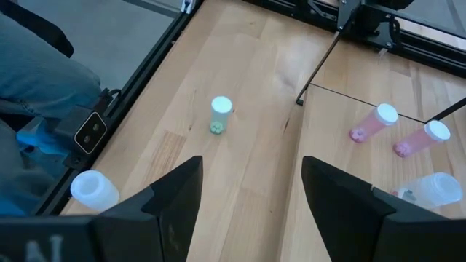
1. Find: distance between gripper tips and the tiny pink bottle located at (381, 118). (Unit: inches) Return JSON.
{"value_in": 9.7}
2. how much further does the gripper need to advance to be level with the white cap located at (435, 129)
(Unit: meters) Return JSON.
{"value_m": 0.173}
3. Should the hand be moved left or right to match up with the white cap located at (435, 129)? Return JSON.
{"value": "right"}
